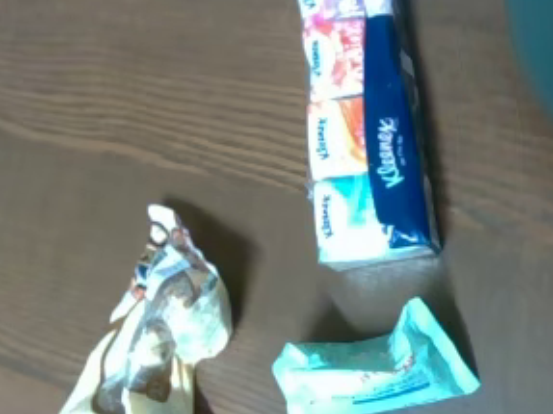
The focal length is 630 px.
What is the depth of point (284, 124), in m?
0.487
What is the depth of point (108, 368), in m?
0.469
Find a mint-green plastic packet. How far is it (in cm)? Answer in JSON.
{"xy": [345, 380], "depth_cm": 38.4}
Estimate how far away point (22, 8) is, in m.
0.590
